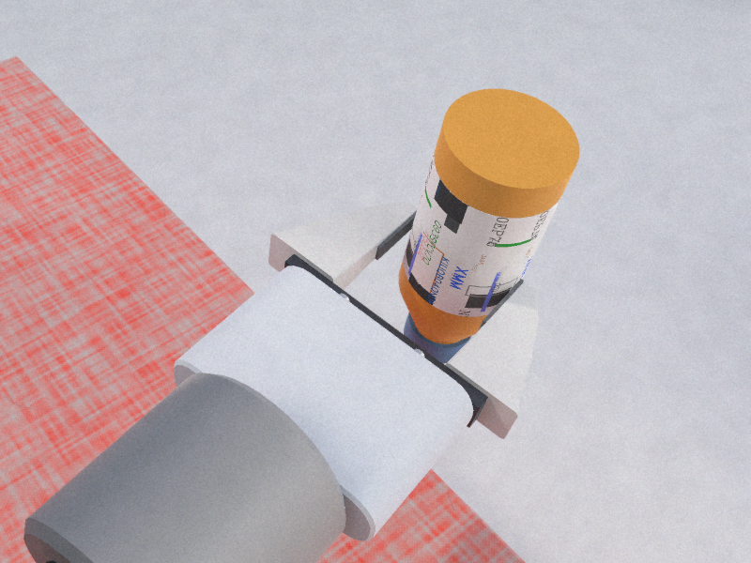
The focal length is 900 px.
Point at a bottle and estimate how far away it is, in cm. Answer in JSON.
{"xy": [482, 212], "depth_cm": 30.7}
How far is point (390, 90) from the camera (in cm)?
204.9
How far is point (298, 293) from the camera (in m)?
0.317
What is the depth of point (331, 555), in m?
0.406
